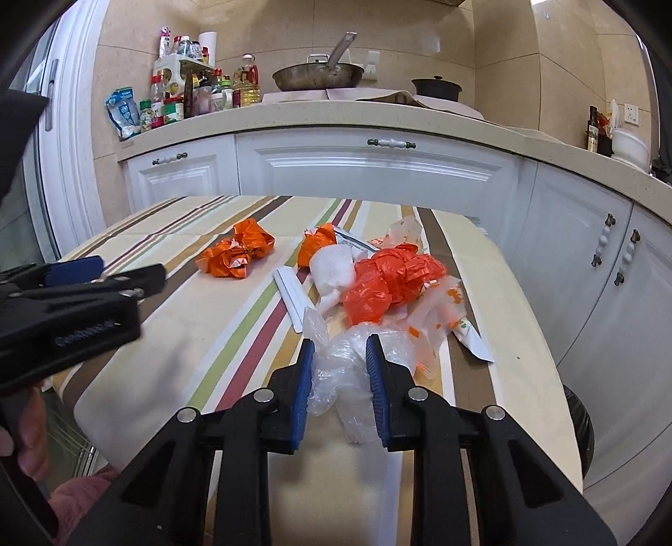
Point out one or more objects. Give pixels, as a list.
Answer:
- crumpled clear plastic bag (352,374)

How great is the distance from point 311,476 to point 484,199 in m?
0.768

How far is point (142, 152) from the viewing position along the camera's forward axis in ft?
1.674

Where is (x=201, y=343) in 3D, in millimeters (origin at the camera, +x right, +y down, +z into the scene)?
(-105, 46, 172)

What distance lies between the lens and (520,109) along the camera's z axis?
603 millimetres

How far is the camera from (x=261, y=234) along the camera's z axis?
26.4 cm

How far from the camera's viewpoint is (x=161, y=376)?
0.142m

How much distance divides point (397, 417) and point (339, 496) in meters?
0.067

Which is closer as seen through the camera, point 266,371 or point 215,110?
point 266,371

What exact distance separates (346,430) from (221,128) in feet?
2.213

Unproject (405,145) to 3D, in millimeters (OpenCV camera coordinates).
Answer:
(159, -329, 542)

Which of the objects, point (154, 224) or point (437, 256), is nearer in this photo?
point (437, 256)

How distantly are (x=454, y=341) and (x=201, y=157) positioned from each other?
698 millimetres

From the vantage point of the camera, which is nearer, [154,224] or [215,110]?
[154,224]

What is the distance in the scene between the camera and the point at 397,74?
0.856m

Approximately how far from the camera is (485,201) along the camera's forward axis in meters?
0.641

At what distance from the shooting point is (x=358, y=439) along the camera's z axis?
0.117 m

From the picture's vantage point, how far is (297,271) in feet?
0.858
